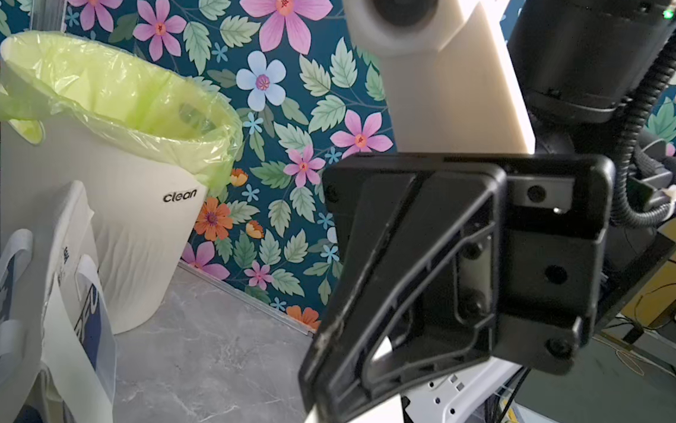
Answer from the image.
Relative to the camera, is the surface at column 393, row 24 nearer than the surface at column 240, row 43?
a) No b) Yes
b)
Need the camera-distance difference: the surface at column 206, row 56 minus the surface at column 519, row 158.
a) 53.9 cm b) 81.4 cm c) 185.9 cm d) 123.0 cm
a)
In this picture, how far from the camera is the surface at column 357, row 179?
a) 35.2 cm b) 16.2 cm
b)
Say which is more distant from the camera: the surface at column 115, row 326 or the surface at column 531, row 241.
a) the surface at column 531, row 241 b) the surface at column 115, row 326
b)
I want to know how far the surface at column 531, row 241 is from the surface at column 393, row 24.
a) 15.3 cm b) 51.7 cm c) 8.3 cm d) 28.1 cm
c)
